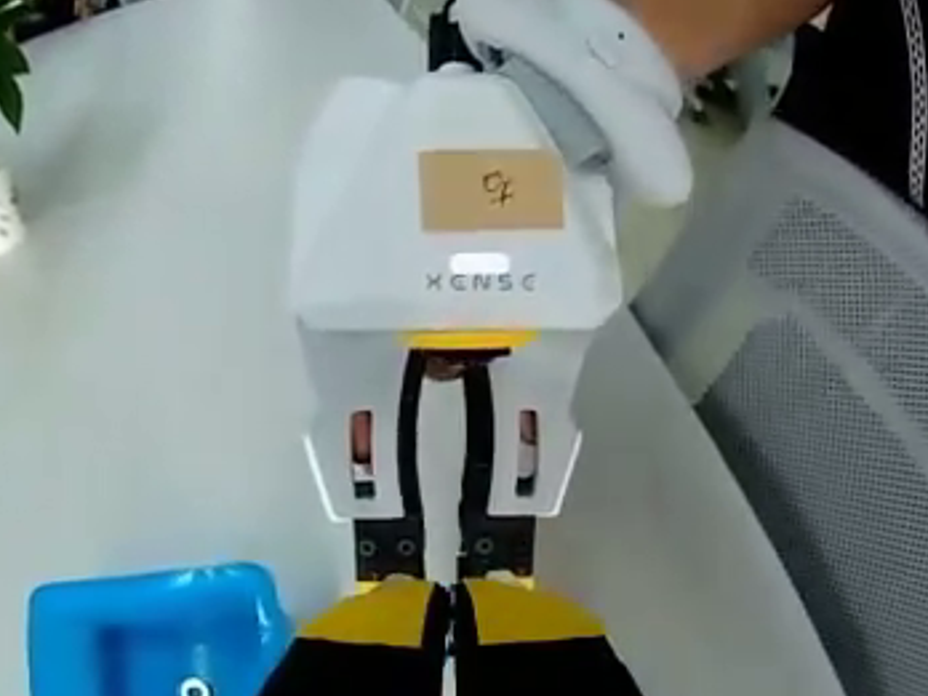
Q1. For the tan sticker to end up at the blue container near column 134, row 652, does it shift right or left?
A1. left

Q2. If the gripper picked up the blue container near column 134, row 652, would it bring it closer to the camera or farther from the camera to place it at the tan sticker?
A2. closer

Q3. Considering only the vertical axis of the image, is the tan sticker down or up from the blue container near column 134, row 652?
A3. up

